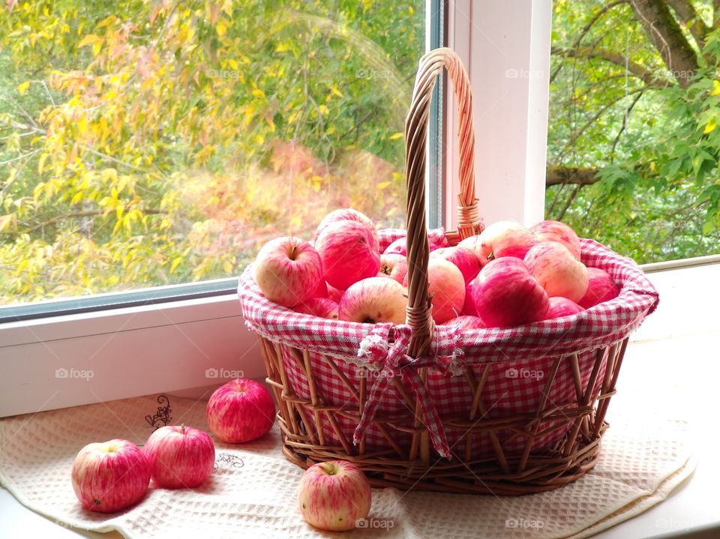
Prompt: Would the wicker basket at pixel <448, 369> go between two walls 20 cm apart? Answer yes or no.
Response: No

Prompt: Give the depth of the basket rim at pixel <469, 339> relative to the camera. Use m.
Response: 0.875 m

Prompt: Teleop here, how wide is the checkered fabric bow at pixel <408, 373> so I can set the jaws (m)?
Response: 0.070 m

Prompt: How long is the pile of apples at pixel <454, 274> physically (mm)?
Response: 318 mm

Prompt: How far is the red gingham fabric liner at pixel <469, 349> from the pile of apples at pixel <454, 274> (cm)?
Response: 11.3 cm

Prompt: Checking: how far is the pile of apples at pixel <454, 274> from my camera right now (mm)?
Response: 969 mm

